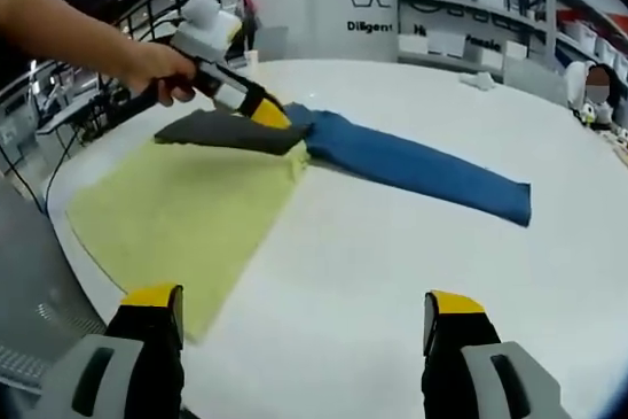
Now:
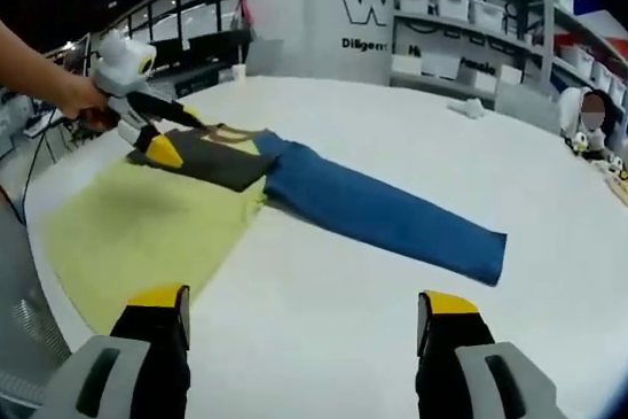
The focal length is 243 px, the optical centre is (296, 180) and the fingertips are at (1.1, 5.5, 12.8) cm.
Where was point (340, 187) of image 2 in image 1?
[377, 146]
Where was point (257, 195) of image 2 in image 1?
[300, 156]
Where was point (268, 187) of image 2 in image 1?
[311, 148]
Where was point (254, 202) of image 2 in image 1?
[299, 162]
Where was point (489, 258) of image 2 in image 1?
[517, 204]
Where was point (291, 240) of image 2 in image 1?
[341, 192]
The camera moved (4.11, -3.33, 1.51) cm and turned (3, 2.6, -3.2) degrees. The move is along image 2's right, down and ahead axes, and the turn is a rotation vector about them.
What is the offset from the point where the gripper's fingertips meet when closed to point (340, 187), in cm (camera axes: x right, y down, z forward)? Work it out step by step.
Same point in image 1: (377, 146)
Lens distortion: too large to triangulate
Depth by eye: about 31.8 cm
Right of the camera: about 5.9 cm
Down from the camera: about 1.0 cm
Offset = (right, down, depth) - fingertips = (5.9, 1.0, 31.8) - (1.1, 5.5, 12.8) = (4.8, -4.5, 19.0) cm
Would closing now pinch that exact spot? no
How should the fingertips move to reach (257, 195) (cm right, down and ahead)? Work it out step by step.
Same point in image 1: (300, 156)
Lens distortion: small
Corrected for the turn = (300, 156) rotated by (-3, -2.6, 3.2) degrees = (290, 169)
Shift in x = 290 - 257 = 33 px
Pixels from centre = 290 - 296 = -6 px
Depth = (focal length * move right - pixels from centre * move ahead) / shift = (243 * 4.11 - (-6) * 1.51) / 33 = (998.73 - (-9.06)) / 33 = 1007.79 / 33 = 30.5 cm
Right of the camera = (x - centre x) * depth / focal length = (257 - 296) * 30.5 / 243 = -4.9 cm
Down from the camera = (y - centre y) * depth / focal length = (195 - 180) * 30.5 / 243 = 1.9 cm
Offset = (right, down, depth) - fingertips = (-4.9, 1.9, 30.5) - (1.1, 5.5, 12.8) = (-6.0, -3.6, 17.7) cm
Would closing now pinch that exact spot? no
